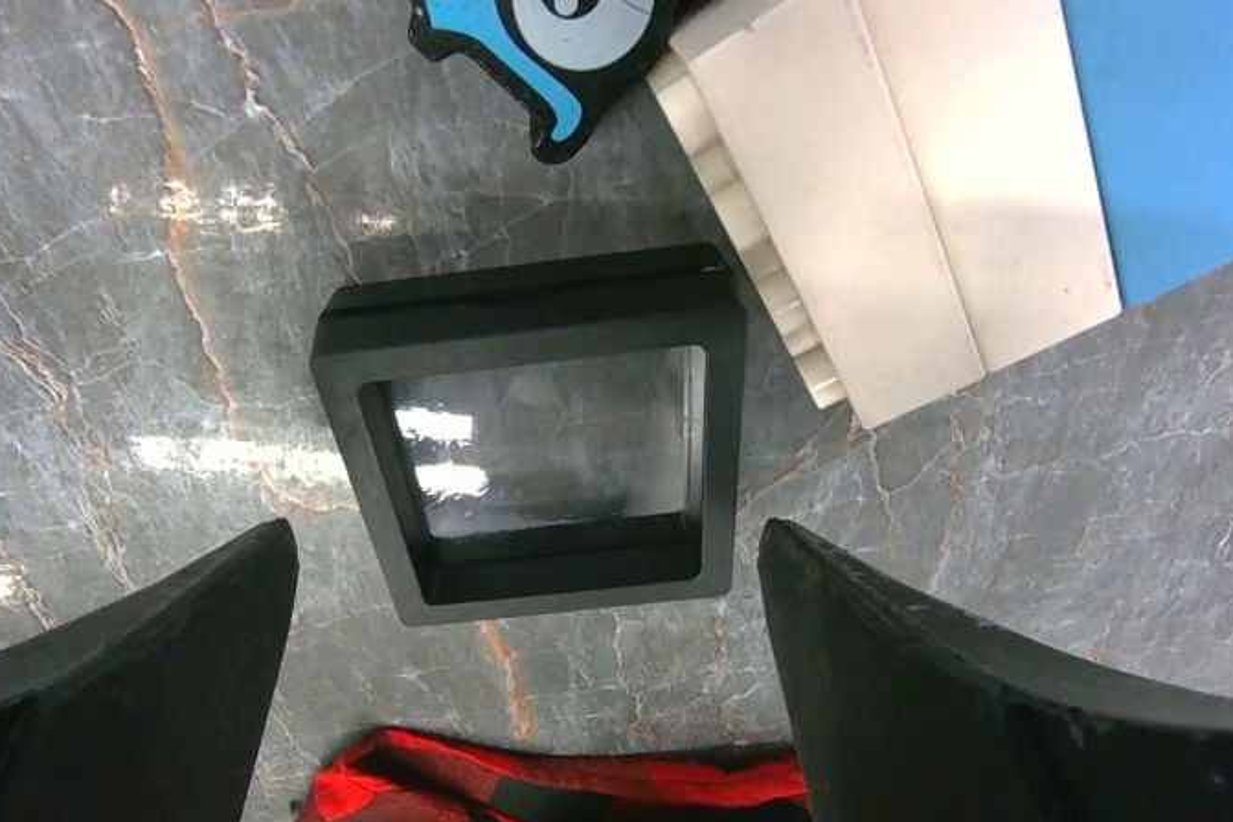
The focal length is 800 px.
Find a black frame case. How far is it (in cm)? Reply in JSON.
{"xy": [634, 302], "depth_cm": 12.5}
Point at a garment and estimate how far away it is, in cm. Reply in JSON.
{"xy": [434, 810], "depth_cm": 23.6}
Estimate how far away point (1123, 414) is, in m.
0.164
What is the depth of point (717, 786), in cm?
22.5
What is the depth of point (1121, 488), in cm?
17.6
